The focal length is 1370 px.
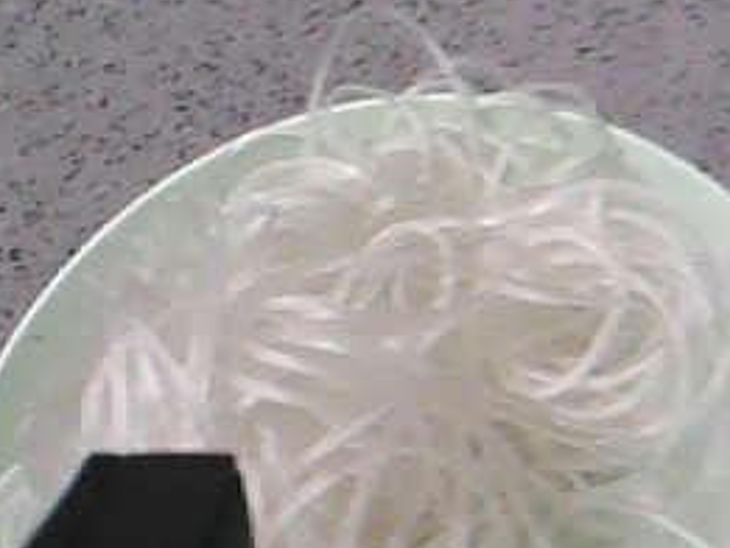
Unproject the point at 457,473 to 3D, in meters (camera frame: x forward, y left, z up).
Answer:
(0.244, -0.016, -0.035)

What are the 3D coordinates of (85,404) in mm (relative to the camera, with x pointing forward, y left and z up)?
(295, 57, -26)

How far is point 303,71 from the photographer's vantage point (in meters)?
0.332

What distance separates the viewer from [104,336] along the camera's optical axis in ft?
0.982

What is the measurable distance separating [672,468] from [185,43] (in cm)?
15.6

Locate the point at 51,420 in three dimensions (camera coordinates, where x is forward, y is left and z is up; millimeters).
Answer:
(292, 63, -29)

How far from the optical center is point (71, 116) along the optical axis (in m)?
0.333

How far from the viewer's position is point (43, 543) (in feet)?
0.324

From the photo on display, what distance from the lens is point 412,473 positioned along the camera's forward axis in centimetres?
24.0

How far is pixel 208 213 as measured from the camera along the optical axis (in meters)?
0.306

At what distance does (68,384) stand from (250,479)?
2.66 inches

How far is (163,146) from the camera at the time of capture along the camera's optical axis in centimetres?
32.7

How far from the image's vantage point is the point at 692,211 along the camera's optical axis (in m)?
0.288

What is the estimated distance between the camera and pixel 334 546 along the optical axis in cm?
22.4

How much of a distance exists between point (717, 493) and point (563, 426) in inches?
1.47
